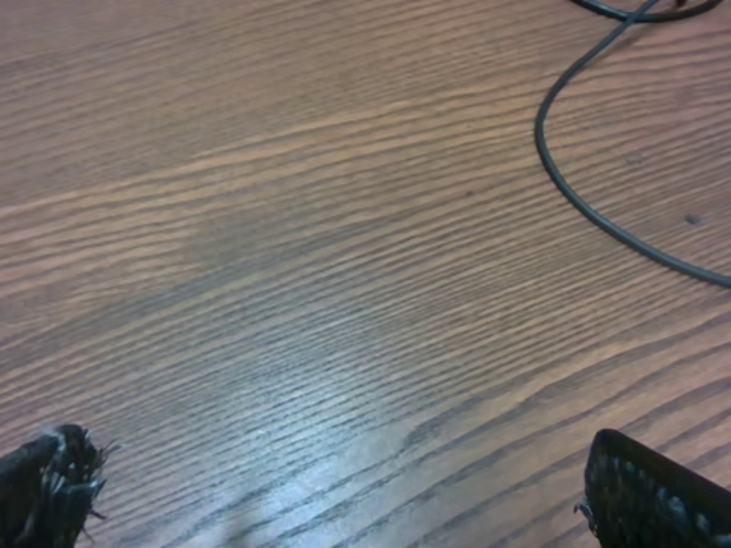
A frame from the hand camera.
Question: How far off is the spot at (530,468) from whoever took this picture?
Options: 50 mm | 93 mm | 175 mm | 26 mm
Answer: 175 mm

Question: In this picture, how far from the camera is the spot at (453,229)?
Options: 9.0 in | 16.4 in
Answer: 9.0 in

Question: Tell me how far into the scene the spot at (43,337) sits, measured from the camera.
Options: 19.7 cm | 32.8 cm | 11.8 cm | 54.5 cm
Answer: 19.7 cm

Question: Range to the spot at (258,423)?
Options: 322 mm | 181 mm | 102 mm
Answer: 181 mm

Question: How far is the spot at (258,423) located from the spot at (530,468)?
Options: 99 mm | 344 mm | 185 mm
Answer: 99 mm

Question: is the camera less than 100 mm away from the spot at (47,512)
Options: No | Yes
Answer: Yes

